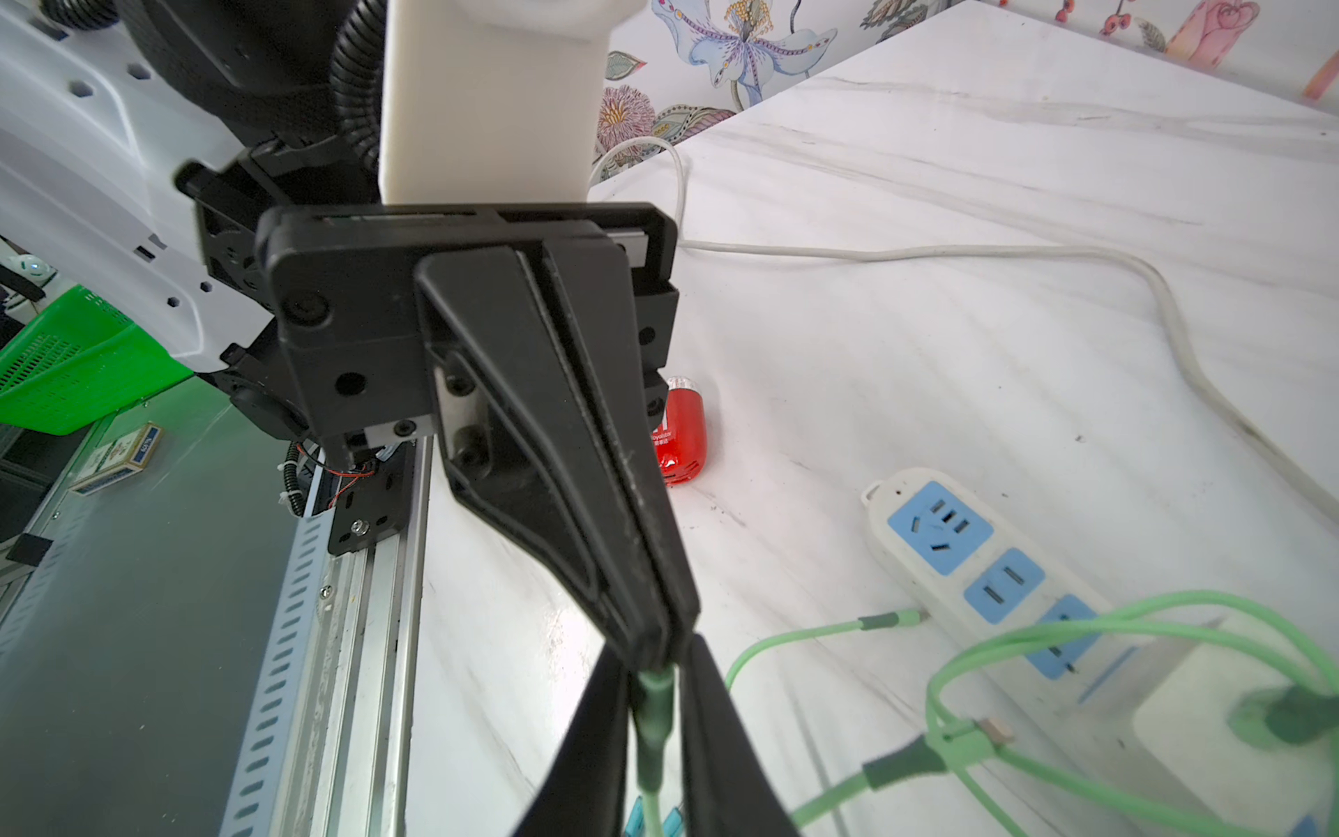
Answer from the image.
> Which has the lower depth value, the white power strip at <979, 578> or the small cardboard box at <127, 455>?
white power strip
